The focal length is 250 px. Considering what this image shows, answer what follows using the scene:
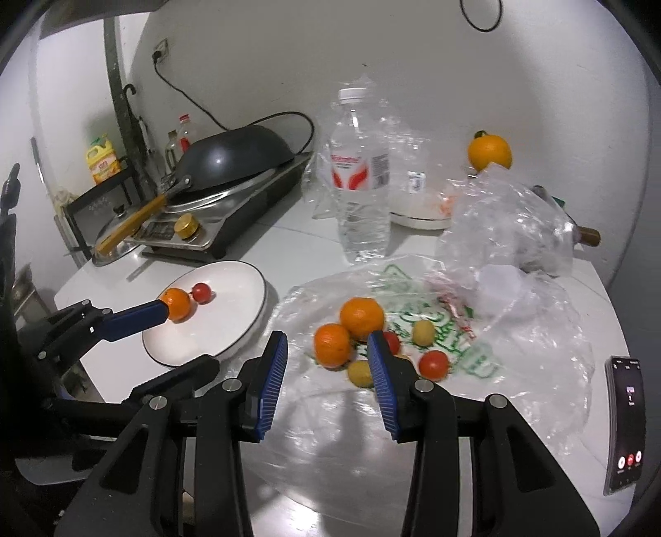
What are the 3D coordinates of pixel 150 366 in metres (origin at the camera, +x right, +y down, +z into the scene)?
(-0.224, 0.122, 0.248)

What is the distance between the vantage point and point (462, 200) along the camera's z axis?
0.764 feet

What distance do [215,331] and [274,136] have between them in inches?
17.84

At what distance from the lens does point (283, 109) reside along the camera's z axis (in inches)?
23.35

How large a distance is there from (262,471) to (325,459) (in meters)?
0.053

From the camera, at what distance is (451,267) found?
0.739ft

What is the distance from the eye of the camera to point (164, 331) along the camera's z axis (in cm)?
28.1

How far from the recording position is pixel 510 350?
0.197 m

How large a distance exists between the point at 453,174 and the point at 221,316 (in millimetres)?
388

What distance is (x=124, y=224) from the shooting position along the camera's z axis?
1.225 ft

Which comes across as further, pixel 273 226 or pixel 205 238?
pixel 273 226

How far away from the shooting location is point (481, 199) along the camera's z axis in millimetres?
215

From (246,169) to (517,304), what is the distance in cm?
49.9

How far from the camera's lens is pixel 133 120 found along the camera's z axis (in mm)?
742

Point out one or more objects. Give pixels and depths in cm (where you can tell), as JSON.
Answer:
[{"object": "phone", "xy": [626, 426]}, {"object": "steel stove", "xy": [215, 223], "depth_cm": 35.6}]

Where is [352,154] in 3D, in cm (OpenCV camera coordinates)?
(2.8, -12.5, 25.5)

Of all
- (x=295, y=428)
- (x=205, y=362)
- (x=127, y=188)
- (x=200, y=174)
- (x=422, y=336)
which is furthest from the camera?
(x=127, y=188)

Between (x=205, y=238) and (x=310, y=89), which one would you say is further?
(x=310, y=89)
